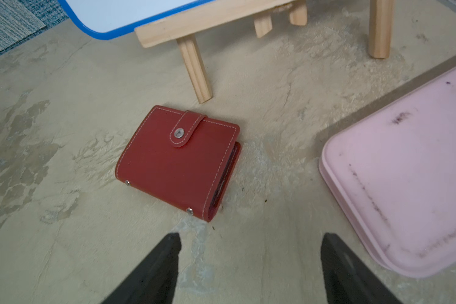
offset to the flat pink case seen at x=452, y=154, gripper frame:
12.7 cm to the right, 1.7 cm up and 4.8 cm forward
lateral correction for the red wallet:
Left
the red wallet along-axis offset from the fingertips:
9.0 cm
